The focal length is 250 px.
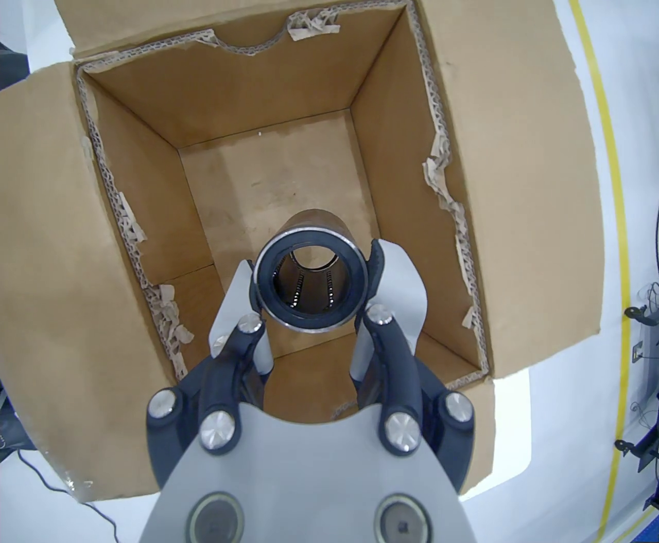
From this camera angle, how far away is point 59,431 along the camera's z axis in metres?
0.154

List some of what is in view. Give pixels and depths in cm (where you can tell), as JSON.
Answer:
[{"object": "metal tube", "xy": [315, 222]}, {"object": "open cardboard box", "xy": [401, 154], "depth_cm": 22.7}]

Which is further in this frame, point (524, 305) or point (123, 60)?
point (524, 305)

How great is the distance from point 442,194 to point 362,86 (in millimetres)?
165

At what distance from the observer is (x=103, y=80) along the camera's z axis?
15.0 cm

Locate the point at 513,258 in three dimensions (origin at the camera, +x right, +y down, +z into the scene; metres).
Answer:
(0.150, -0.002, 0.179)

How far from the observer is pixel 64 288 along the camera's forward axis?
0.145m

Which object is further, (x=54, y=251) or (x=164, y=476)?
(x=54, y=251)

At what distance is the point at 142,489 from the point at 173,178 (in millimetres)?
269

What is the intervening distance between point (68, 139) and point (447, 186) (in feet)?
0.834

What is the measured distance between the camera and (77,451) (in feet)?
0.518

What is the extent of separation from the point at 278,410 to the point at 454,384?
15.6 centimetres

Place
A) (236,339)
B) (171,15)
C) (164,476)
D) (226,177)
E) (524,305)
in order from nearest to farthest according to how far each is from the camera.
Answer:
(164,476)
(236,339)
(171,15)
(524,305)
(226,177)

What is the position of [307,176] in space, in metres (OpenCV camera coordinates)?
(-0.015, -0.106, 0.308)

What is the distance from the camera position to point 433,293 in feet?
0.794

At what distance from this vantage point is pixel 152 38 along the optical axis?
5.55 inches

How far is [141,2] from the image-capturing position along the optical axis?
129mm

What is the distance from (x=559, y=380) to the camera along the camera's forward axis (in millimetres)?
1189
